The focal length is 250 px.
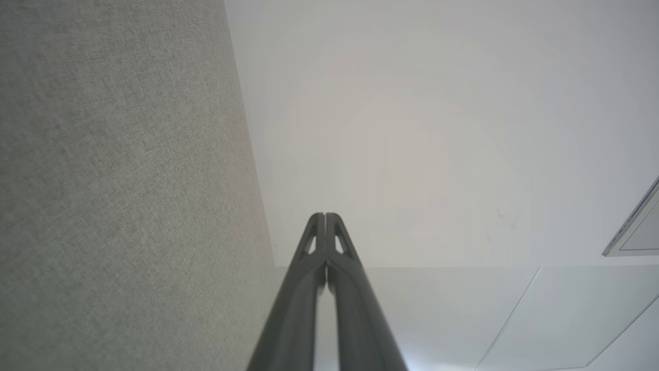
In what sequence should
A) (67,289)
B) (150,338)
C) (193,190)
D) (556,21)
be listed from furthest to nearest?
(556,21) > (193,190) > (150,338) > (67,289)

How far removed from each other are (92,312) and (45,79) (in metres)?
0.125

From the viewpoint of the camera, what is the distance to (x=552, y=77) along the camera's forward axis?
0.460 metres

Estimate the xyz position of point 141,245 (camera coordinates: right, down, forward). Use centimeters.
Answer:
(-12.7, 4.8, 16.9)

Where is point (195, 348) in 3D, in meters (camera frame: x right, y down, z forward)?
(-0.126, 0.165, 0.233)

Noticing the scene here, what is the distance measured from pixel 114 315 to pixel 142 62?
0.547 feet

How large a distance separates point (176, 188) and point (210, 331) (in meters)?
0.162

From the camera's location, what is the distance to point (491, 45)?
0.450 m

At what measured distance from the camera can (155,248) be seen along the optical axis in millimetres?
183

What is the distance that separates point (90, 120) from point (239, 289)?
26.8cm

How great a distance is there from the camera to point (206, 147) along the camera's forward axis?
0.830 feet

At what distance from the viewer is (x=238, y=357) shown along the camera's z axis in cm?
33.2

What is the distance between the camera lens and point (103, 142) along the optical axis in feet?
0.468

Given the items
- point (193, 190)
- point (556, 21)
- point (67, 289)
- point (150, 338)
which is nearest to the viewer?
point (67, 289)

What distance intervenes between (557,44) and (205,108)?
58.6 centimetres

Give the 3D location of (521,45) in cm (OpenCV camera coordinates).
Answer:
(34.5, -23.2, 44.2)

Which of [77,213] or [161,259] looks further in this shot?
[161,259]

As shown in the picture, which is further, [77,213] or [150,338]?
[150,338]

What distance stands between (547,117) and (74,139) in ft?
2.267

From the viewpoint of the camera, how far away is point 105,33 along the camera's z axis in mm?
143

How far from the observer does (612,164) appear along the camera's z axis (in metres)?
0.539

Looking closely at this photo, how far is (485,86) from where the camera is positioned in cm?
48.7

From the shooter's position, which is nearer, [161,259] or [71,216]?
[71,216]
